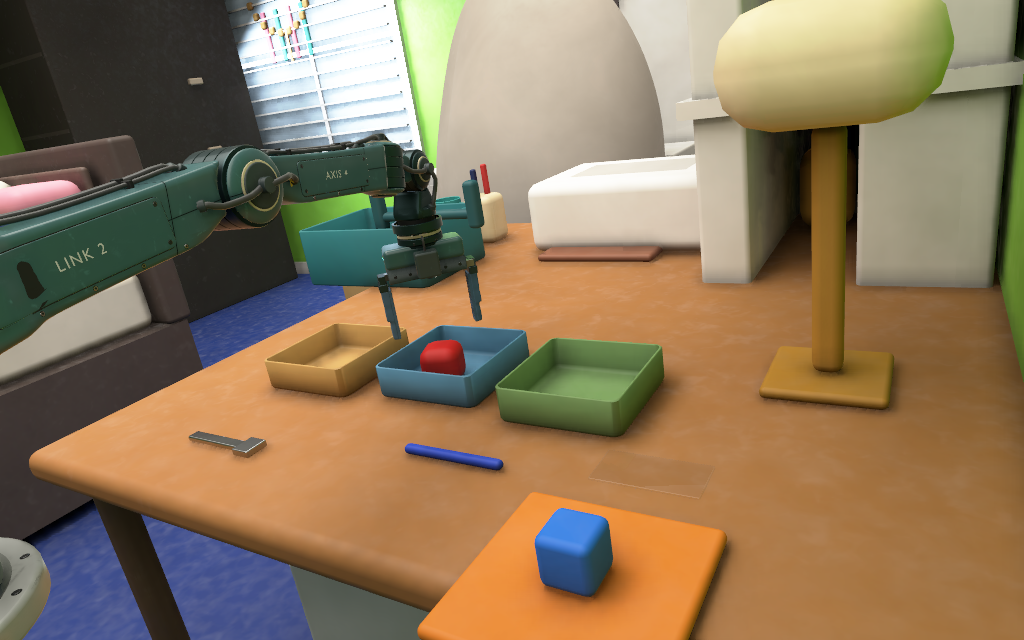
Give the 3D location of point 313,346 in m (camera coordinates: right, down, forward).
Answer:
(-0.344, 0.046, 1.170)

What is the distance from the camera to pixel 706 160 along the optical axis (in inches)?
46.68

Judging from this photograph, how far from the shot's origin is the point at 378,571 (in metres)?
0.65

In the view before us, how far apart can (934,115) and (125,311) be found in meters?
2.48

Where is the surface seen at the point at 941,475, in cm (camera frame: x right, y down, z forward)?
(40.7, 14.7, 63.9)

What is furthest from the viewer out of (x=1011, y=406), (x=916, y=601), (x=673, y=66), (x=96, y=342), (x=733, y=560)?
(x=673, y=66)

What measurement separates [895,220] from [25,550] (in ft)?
3.82

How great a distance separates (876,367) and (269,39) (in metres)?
4.65

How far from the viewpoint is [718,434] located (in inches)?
30.15

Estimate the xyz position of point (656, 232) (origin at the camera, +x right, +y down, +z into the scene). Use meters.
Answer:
(0.317, -0.192, 1.482)

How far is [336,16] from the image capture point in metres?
4.17

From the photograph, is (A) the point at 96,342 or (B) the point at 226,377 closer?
(B) the point at 226,377

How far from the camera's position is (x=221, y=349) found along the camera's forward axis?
3.76 m

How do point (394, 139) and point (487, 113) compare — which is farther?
point (394, 139)

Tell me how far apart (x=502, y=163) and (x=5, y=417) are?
1772mm

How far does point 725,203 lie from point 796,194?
52.3 cm

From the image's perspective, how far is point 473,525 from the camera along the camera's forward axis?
2.217ft

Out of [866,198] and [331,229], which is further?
[331,229]

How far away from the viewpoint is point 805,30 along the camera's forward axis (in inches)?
24.91

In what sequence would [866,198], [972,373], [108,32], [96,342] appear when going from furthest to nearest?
[108,32] > [96,342] > [866,198] > [972,373]

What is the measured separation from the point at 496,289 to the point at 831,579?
38.45 inches

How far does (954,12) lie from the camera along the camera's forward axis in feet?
3.10

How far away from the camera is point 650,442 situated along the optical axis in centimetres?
77.2
